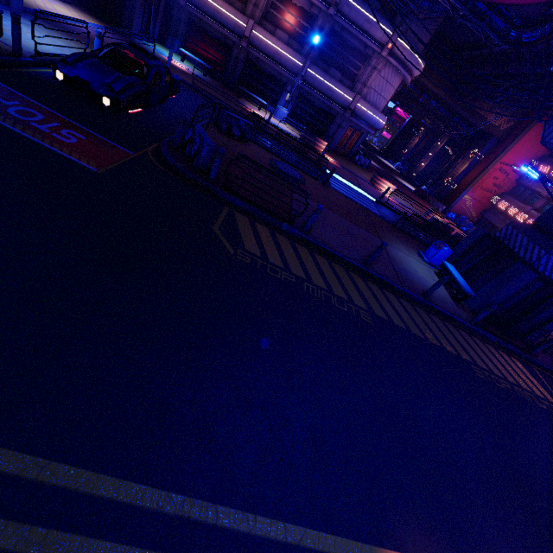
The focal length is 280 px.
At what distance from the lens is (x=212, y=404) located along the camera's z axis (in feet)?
13.4

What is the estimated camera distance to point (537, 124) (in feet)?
93.9

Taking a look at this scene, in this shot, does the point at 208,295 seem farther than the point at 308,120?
No

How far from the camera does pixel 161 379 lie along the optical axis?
3982 mm

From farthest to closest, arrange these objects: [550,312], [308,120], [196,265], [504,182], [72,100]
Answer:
[504,182] > [308,120] > [550,312] > [72,100] > [196,265]

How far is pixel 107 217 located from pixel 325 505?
6.41 m

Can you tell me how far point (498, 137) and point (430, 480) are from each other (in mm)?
39360

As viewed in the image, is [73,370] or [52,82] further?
[52,82]

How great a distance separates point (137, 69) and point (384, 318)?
11.5 m

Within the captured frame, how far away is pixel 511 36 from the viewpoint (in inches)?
588

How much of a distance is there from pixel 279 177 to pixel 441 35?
103ft

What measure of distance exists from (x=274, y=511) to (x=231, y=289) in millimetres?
3846

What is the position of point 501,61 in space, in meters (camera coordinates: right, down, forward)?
(17.45, -16.65, 21.44)

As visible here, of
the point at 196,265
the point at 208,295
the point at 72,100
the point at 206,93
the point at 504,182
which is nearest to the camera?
the point at 208,295

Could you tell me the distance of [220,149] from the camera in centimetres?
832

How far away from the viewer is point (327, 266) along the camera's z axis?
9.15m

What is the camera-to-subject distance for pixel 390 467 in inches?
190

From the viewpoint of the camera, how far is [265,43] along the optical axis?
21203 mm

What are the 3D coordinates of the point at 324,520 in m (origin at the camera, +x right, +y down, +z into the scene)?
(0.65, 3.29, 3.72)

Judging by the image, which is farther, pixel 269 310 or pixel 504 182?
pixel 504 182

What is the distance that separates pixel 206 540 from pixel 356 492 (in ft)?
7.70

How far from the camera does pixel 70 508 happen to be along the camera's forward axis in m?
2.70

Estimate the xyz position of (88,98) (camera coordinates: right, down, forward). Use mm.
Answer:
(-5714, -5398, 8406)
